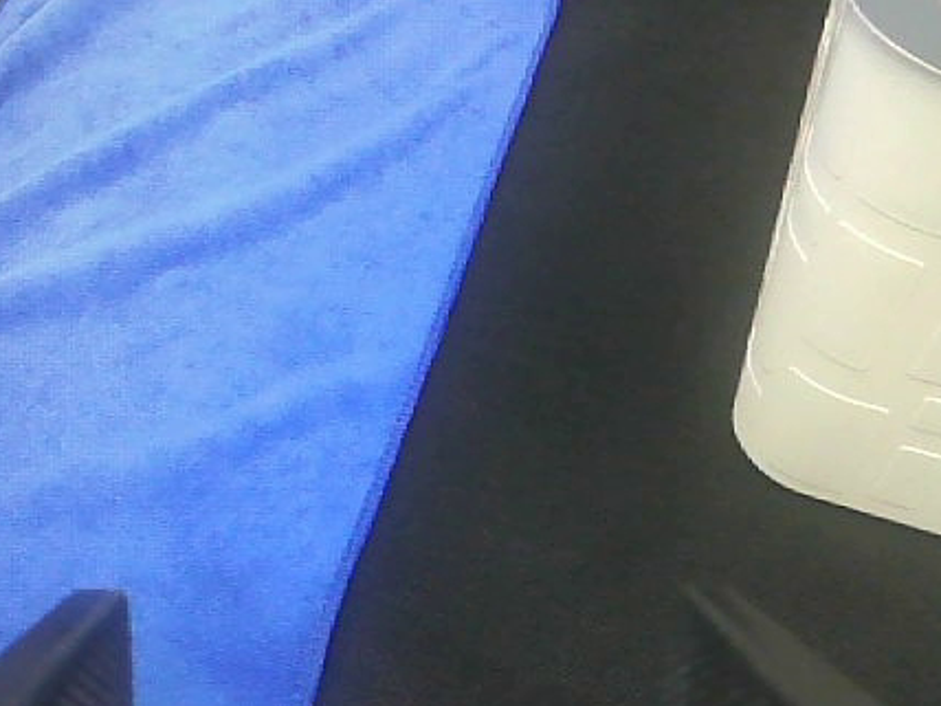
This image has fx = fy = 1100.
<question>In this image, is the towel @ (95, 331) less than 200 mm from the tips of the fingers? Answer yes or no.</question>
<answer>no</answer>
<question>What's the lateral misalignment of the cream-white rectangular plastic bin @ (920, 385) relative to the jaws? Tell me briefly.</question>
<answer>About 169 mm to the right, I think.</answer>
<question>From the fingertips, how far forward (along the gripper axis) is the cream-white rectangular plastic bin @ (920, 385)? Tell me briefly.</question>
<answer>220 mm ahead.</answer>
